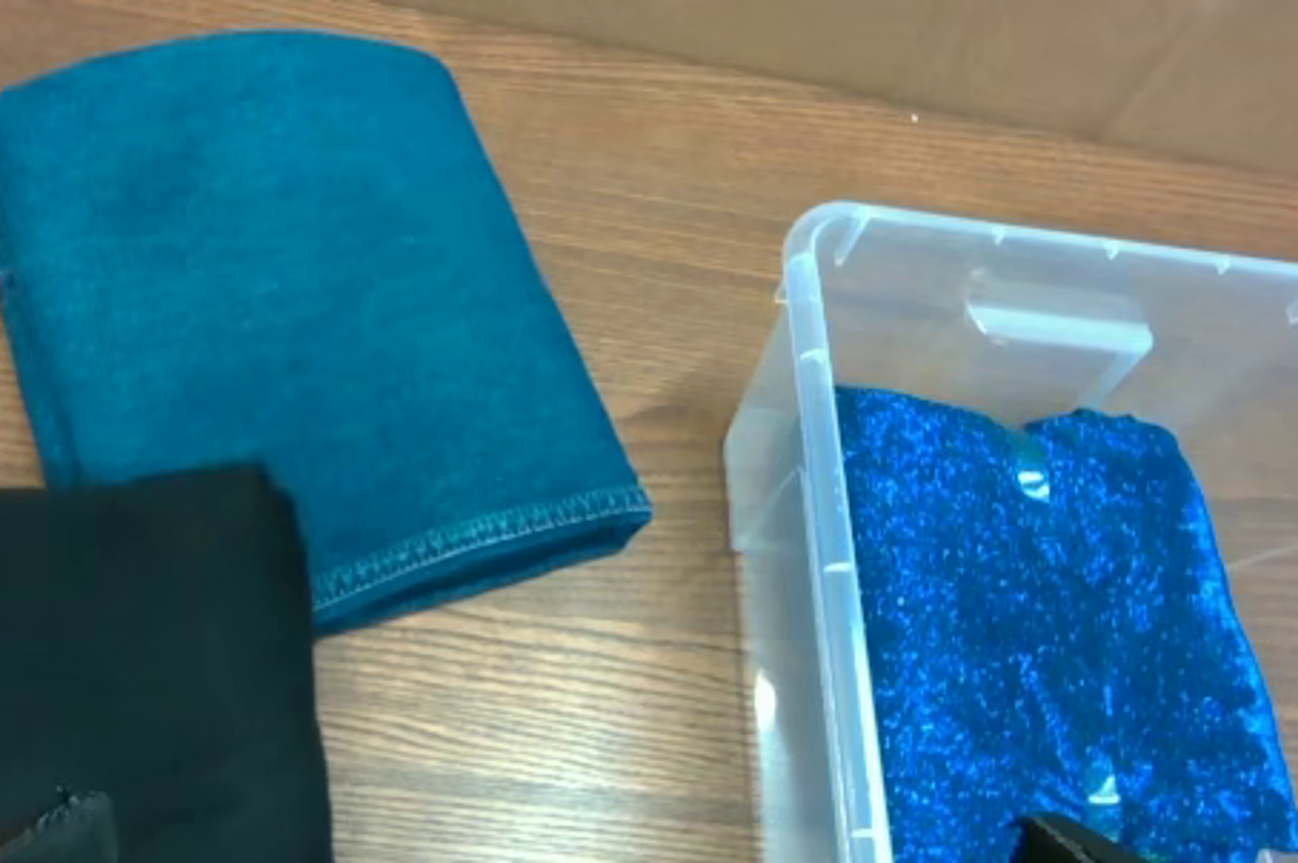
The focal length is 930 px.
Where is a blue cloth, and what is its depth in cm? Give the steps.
Location: (275, 301)
Edges: (23, 398), (530, 257)
Size in pixels = sqrt((530 - 23)^2 + (398 - 257)^2) = 526 px
True size ≈ 22.7 cm
Distance = focal length * true size / size in pixels = 930 * 22.7 / 526 = 40.1 cm
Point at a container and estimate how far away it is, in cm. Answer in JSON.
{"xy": [1024, 324], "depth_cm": 39.5}
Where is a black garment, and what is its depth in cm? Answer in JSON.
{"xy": [98, 647], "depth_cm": 30.6}
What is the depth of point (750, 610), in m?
0.42
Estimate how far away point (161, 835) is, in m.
0.29
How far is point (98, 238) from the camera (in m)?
0.39
